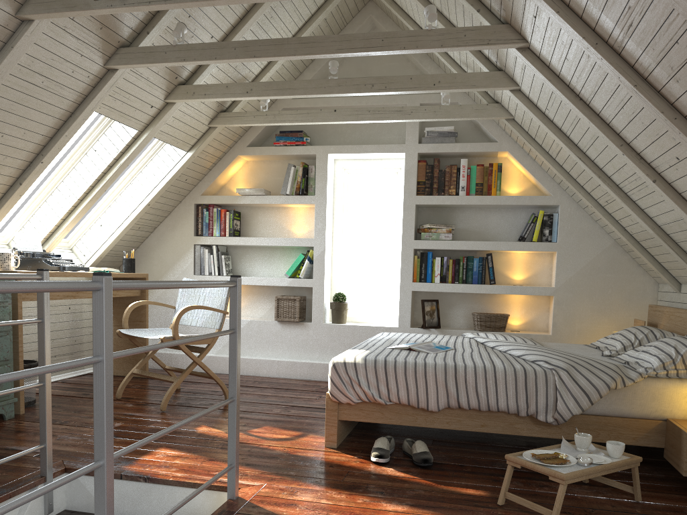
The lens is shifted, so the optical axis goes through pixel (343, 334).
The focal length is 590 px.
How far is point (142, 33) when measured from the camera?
3041mm

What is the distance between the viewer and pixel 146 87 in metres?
3.43

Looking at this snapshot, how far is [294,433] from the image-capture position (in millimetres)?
3100

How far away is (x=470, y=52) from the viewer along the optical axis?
326 cm

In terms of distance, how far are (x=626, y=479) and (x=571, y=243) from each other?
2161 mm

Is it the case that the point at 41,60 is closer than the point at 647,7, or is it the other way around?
the point at 647,7

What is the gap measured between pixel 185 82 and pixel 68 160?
916 millimetres

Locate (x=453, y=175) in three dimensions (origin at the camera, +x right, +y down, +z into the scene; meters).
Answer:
(0.82, -1.19, 4.42)

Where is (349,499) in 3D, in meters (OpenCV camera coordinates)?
(0.02, 0.62, 2.22)

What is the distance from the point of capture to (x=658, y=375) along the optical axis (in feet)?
8.33

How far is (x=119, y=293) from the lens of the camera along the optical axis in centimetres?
425

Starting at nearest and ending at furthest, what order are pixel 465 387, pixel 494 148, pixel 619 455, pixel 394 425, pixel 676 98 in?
1. pixel 676 98
2. pixel 619 455
3. pixel 465 387
4. pixel 394 425
5. pixel 494 148

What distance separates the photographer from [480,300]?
4.62 metres

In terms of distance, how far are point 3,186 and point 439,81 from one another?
2.48 m

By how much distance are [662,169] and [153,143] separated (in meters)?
3.36

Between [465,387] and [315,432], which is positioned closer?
[465,387]

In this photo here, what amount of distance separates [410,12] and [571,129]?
1.45 m

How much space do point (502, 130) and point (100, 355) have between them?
371 centimetres

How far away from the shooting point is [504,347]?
10.3 ft

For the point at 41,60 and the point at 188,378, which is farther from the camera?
the point at 188,378

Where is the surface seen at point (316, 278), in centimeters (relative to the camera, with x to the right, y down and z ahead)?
(-21, -44, 469)

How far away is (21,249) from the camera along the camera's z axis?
369cm

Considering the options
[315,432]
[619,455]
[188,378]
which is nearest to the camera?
[619,455]
